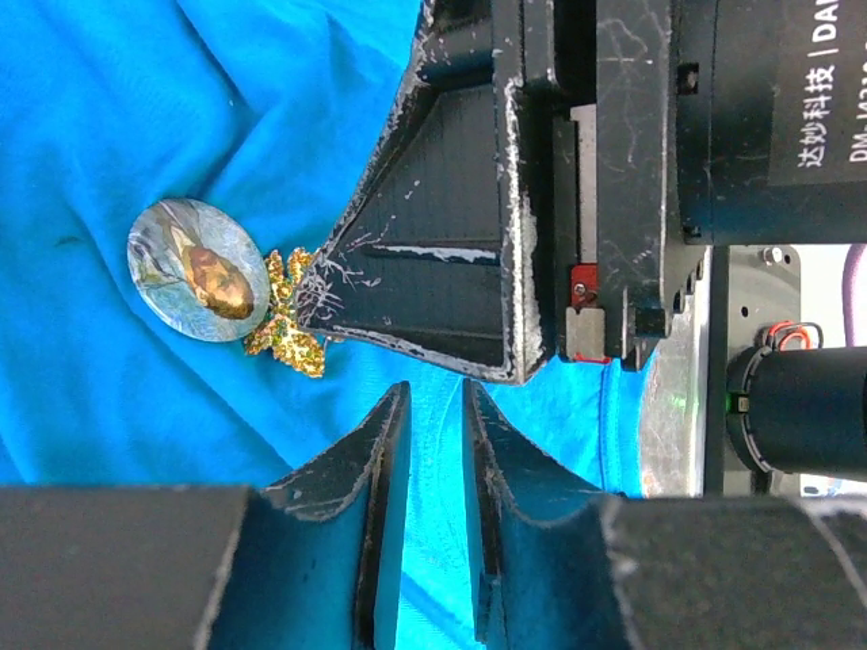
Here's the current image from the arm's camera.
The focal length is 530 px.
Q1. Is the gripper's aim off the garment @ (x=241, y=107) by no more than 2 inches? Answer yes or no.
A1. No.

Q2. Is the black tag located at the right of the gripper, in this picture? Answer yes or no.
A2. Yes.

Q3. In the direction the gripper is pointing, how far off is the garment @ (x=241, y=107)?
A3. Around 3.1 inches.

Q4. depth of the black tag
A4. Around 3.0 inches.

